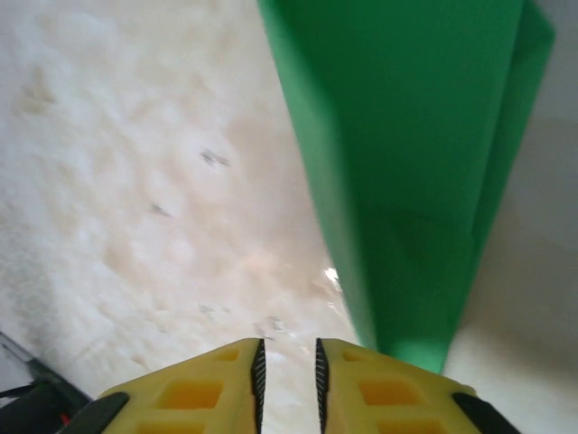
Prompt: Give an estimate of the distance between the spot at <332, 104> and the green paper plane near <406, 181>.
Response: 0.030 meters.

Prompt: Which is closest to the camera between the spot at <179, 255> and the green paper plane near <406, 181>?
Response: The green paper plane near <406, 181>.

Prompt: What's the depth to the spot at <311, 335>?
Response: 0.135 meters.

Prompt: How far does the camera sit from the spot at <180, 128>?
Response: 0.146 meters.

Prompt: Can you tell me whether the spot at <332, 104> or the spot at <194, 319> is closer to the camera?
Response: The spot at <332, 104>.

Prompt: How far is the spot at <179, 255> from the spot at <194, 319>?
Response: 0.036 meters.

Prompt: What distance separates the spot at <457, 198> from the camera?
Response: 0.087 meters.

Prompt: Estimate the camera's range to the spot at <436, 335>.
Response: 0.101 meters.

